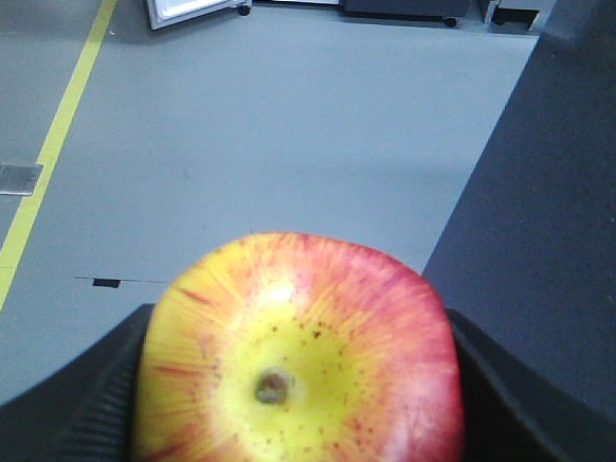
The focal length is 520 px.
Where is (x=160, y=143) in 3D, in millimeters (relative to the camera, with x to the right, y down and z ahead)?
(-449, -266, 1580)

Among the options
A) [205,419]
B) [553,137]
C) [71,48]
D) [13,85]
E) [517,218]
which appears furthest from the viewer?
[71,48]

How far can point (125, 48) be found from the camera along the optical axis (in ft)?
6.027

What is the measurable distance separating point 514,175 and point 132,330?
689mm

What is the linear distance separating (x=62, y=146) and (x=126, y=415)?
5.363 ft

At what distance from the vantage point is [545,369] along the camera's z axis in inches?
24.79

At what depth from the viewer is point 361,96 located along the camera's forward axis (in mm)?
1774

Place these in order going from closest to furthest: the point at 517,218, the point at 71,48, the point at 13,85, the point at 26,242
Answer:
the point at 517,218, the point at 26,242, the point at 13,85, the point at 71,48

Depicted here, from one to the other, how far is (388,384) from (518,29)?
2301mm

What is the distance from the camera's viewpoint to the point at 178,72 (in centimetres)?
177.9

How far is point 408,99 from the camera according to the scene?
1.784m

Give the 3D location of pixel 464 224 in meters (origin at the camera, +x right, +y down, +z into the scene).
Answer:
(0.263, -0.012, 0.886)

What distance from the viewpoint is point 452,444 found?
3.66 inches

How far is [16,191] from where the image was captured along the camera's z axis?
143.7cm

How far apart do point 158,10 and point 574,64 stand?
61.14 inches

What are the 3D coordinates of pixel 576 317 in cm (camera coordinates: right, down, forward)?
(28.6, 9.2, 56.8)

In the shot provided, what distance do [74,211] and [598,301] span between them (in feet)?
4.194

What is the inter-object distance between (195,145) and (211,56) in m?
0.443

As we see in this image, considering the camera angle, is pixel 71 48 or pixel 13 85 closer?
pixel 13 85

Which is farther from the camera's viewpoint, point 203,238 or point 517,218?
point 203,238

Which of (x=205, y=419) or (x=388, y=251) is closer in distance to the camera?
(x=205, y=419)

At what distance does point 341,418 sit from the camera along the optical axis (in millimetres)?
92

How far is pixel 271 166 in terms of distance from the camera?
5.105 ft
